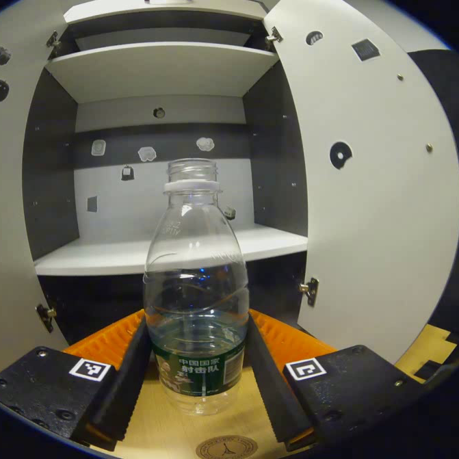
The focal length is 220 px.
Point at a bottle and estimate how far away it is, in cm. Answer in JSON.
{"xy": [195, 287], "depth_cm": 10.1}
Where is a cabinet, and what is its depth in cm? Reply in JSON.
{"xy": [161, 68], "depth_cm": 38.7}
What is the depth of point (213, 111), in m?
0.564
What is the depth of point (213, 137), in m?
0.568
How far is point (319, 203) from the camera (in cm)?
30.7
